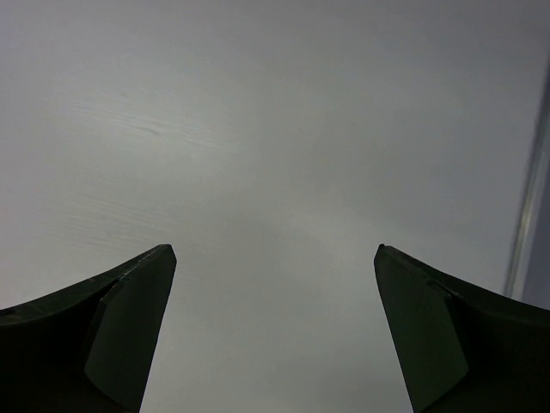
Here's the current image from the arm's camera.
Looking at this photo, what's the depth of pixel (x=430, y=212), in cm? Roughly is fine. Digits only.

33

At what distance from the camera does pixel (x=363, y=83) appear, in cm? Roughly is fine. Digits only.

34

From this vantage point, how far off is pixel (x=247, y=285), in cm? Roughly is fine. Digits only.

32

